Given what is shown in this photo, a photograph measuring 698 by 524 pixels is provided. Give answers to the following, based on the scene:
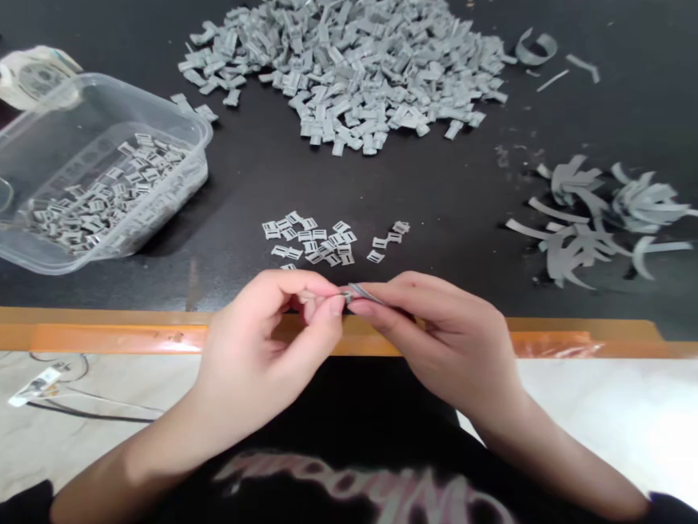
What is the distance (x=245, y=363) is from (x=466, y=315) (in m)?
0.110

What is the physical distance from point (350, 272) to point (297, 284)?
4.13 inches

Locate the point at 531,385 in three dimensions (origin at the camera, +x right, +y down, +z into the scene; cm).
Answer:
(74.8, 68.3, 115.9)

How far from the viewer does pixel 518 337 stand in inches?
9.83

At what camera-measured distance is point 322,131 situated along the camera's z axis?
0.787 ft

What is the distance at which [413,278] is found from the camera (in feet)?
0.518

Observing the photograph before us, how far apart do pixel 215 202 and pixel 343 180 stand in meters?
0.124

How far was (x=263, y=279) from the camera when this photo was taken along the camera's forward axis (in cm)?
12.0

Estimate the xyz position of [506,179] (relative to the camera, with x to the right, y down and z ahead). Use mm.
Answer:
(158, -111, 276)

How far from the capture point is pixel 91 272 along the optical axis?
187mm

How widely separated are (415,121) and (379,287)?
24.0 cm

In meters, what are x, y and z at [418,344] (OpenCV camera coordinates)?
(0.035, 0.057, 0.137)

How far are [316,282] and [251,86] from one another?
288 millimetres

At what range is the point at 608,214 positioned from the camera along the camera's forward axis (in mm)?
281

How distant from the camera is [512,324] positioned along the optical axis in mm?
249

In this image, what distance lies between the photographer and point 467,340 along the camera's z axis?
131 millimetres

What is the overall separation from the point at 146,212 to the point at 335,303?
0.179 metres

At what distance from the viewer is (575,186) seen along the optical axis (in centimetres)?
28.1
